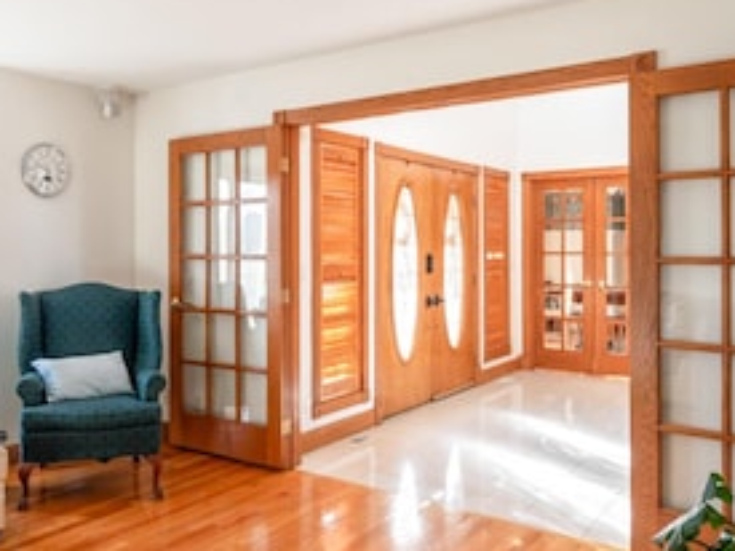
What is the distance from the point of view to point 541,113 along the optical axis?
7808 millimetres

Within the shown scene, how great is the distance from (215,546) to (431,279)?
11.4ft

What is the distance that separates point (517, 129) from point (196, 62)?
4477 mm

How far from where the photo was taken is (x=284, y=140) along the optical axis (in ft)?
13.9

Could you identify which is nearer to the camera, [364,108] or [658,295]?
[658,295]

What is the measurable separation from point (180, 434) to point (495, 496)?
202 centimetres

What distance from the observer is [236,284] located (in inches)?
178

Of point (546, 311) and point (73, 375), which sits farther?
point (546, 311)

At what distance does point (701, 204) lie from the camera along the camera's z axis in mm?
3213

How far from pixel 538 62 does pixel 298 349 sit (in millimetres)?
2086

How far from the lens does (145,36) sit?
3.53m

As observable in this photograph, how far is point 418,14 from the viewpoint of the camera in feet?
11.3

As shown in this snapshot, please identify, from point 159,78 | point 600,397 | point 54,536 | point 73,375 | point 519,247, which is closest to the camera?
point 54,536

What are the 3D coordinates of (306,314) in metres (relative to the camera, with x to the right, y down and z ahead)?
(-0.43, 0.25, 4.62)

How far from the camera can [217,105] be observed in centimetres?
450

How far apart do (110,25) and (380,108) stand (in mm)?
1485

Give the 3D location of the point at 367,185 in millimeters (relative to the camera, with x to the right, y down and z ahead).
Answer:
(-49, -659, 5296)

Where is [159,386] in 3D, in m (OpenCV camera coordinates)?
(-1.14, 0.60, 3.73)

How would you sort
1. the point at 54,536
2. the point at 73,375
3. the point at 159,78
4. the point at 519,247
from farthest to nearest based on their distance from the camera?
the point at 519,247 > the point at 159,78 > the point at 73,375 > the point at 54,536

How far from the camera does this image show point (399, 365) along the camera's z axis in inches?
227

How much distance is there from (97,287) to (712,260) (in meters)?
3.16

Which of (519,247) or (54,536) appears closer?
(54,536)

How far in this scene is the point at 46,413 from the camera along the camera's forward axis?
3.39 meters
